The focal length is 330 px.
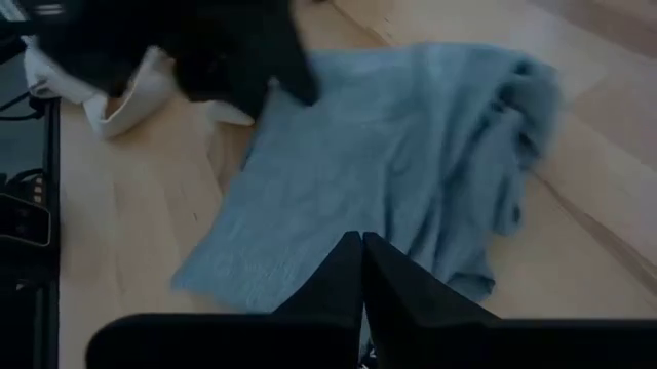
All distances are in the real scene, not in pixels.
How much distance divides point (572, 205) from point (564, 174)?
0.79 inches

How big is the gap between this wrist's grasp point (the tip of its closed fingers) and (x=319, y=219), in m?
0.088

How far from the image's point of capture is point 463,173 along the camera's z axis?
7.26 inches

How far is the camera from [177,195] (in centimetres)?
27.5

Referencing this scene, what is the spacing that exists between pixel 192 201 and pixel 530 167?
0.791ft

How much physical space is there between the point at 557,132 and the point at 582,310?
0.354 ft

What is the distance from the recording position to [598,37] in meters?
0.235

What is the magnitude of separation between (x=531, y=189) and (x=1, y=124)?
0.591 m

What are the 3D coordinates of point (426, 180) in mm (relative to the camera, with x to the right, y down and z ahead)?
(53, -3, 183)

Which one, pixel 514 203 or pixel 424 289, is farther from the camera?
pixel 514 203

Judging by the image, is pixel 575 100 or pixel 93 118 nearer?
pixel 575 100

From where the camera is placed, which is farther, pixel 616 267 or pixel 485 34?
pixel 485 34

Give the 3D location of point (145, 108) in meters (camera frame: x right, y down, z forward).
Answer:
(-0.187, -0.079, 0.335)

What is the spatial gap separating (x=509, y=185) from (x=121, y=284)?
0.270 m

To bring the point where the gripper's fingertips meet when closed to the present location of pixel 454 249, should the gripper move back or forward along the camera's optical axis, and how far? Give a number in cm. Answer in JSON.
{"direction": "forward", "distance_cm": 6.4}

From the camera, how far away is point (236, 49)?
0.177 meters

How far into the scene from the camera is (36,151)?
36.7 centimetres

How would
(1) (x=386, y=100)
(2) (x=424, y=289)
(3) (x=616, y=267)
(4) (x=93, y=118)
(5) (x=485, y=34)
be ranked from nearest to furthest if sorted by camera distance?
(2) (x=424, y=289) → (3) (x=616, y=267) → (1) (x=386, y=100) → (5) (x=485, y=34) → (4) (x=93, y=118)

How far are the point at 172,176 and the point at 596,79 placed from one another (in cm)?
32.7

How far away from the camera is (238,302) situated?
0.188m

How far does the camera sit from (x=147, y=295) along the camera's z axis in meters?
0.233

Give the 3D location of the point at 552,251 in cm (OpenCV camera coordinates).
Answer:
(11.8, 3.5, 17.5)

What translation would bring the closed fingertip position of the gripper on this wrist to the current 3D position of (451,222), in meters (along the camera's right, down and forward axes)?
(0.054, 0.001, 0.069)

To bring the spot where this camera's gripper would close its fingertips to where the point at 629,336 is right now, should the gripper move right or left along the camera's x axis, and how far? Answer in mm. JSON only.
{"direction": "right", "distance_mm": 21}

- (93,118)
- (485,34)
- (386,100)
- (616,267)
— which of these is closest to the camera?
(616,267)

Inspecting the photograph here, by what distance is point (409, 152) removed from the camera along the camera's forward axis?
19.4 cm

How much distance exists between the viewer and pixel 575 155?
0.649 feet
